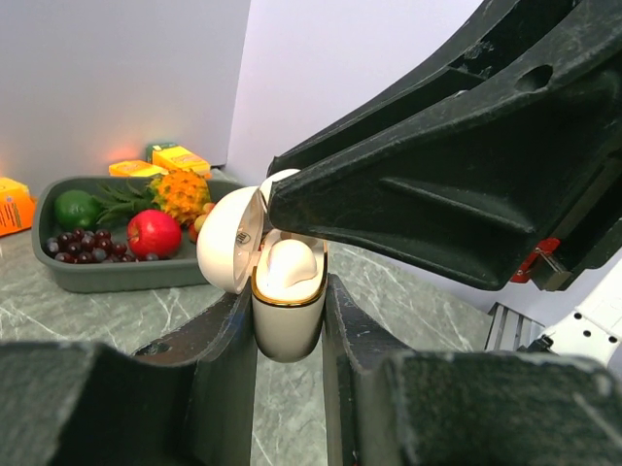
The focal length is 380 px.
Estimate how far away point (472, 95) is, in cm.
10.1
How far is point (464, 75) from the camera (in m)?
0.117
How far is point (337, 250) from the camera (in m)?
0.768
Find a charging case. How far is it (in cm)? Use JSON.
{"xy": [234, 254], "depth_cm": 10.3}
